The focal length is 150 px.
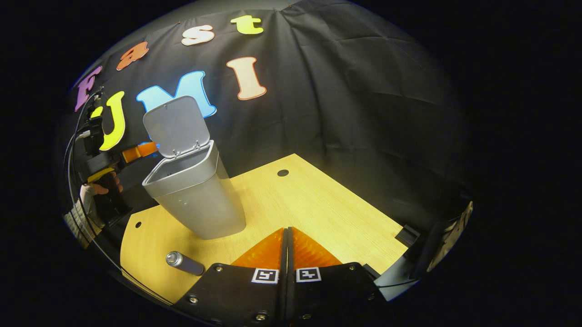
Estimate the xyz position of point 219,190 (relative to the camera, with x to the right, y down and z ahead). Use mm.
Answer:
(-172, 67, 333)

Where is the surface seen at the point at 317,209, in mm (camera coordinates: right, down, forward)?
(91, 148, 431)

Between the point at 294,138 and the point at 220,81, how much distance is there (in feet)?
1.819

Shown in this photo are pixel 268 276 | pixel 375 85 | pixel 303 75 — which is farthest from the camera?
pixel 303 75

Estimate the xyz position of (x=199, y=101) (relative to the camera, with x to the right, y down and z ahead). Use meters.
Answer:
(-0.411, -0.347, 0.511)

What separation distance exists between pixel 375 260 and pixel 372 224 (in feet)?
0.412

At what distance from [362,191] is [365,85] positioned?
29.42 inches

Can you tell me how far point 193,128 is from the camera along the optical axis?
1.168 ft

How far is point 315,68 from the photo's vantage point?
0.651 meters

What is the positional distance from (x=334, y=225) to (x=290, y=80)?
82.6 centimetres

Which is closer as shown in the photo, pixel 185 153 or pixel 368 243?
pixel 368 243

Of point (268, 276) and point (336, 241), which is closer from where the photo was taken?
point (268, 276)

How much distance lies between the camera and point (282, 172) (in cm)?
67.8

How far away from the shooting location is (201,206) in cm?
31.9

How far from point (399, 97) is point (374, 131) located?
0.270 meters

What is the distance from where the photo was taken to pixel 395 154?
24.93 inches

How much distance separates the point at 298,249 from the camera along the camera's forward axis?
0.099 m

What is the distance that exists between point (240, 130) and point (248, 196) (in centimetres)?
37.6

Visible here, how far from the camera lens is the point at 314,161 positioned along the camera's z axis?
0.972 meters

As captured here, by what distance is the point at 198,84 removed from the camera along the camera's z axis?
47.3 cm

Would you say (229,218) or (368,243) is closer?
(368,243)

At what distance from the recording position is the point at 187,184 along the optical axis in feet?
0.897

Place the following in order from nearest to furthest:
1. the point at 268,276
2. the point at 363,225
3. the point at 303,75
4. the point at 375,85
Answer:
the point at 268,276 < the point at 363,225 < the point at 375,85 < the point at 303,75
